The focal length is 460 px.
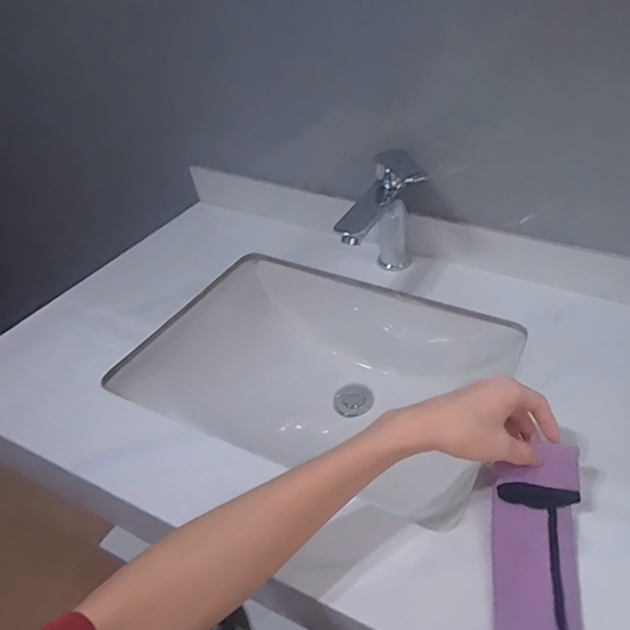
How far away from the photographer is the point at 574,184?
629 mm

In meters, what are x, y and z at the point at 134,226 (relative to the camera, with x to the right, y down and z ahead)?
(-0.269, -0.130, 0.790)

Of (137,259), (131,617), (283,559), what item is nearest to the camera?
(131,617)

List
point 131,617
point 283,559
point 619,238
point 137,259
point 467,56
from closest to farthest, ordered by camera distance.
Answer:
1. point 131,617
2. point 283,559
3. point 467,56
4. point 619,238
5. point 137,259

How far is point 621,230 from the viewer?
618 mm

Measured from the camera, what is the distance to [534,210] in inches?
25.59

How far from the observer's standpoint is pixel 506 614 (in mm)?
320

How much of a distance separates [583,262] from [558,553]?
392mm

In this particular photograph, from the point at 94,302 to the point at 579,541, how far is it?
28.31 inches

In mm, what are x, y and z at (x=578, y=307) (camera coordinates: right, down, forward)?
(348, -9, 567)

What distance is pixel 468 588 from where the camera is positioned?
344mm

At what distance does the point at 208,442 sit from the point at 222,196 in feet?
1.763

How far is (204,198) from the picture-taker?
2.928 ft

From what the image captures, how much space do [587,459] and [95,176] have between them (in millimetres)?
649

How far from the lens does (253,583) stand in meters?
0.319

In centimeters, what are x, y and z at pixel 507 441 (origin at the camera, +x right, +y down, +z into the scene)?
(15.4, 10.2, 34.1)

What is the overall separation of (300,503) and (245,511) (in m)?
0.037

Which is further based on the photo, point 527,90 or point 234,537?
point 527,90

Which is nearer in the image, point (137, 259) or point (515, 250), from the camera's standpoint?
point (515, 250)

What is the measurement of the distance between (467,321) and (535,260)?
128 millimetres

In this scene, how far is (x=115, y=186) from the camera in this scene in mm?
696

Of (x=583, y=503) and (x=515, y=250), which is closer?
(x=583, y=503)

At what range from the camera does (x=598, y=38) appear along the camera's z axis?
55.3 centimetres
